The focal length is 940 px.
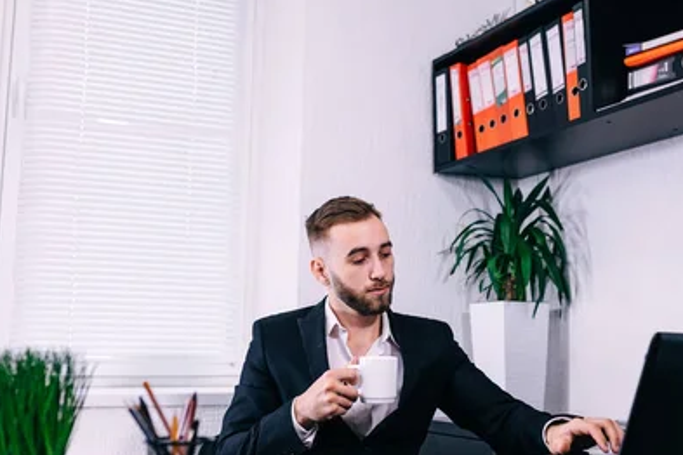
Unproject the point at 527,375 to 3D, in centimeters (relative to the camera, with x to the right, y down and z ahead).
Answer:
(53, 42, 267)

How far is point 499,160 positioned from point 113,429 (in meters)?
1.40

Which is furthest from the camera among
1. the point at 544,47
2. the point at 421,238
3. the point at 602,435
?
the point at 421,238

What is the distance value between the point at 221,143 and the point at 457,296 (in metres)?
0.96

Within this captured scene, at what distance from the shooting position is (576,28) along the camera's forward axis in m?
2.43

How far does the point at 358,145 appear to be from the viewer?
9.93 ft

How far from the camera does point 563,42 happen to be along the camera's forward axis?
2495mm

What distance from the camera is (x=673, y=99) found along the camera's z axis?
7.03 feet

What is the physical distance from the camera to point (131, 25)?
3159 millimetres

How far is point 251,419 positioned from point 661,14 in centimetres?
150

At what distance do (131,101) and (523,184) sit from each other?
134 centimetres

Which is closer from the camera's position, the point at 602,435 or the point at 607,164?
the point at 602,435

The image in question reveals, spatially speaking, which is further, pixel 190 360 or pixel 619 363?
pixel 190 360

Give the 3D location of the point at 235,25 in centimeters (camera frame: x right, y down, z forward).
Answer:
(-38, -72, 332)

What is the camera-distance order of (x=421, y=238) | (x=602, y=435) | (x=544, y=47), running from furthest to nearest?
(x=421, y=238), (x=544, y=47), (x=602, y=435)

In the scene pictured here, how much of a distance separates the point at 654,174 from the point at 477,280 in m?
0.76

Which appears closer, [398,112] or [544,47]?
[544,47]

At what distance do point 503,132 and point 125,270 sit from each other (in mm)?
1278

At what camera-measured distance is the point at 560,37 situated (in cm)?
251

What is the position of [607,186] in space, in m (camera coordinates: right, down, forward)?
(0.78, -0.12, 2.72)

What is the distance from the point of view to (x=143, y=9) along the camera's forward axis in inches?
125

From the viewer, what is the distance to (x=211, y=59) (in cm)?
327

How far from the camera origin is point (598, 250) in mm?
2741
